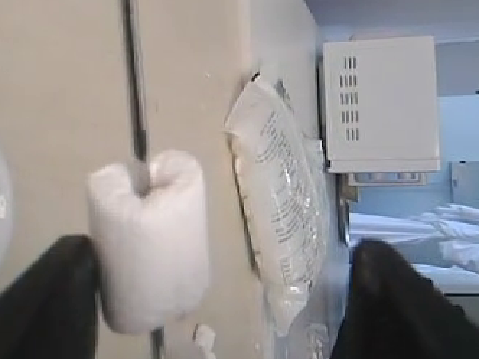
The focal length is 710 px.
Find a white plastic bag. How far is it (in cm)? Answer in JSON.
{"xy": [280, 193], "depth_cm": 77.5}
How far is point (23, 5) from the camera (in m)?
0.355
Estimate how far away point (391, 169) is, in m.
1.515
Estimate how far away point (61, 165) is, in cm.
37.9
